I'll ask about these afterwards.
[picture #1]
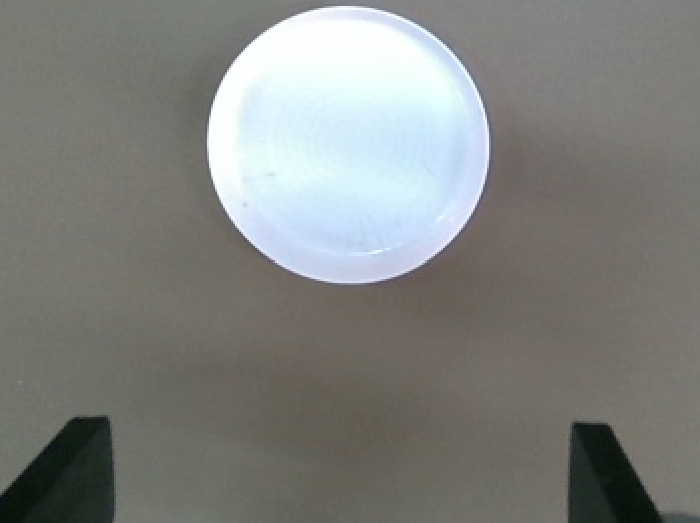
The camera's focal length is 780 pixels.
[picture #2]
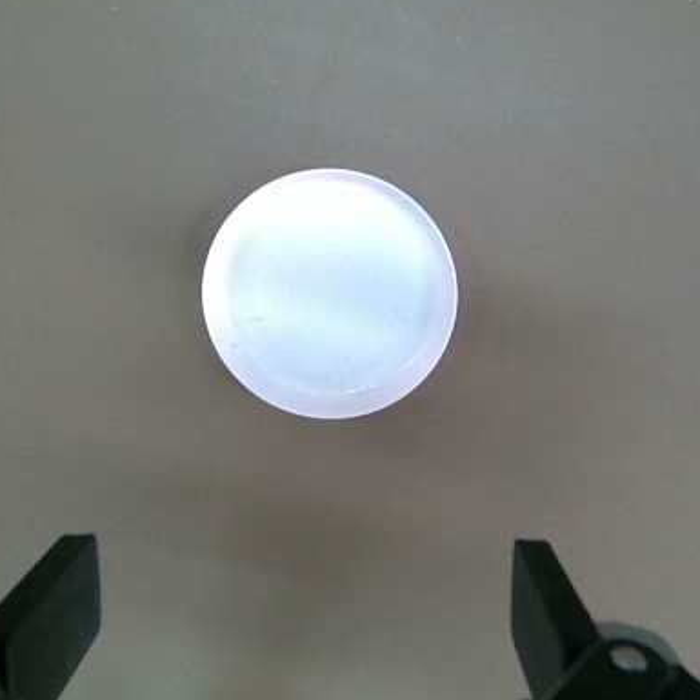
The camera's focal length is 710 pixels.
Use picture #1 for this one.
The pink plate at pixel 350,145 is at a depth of 20.6 inches.
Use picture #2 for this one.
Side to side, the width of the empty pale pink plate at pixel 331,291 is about 7.4 inches.
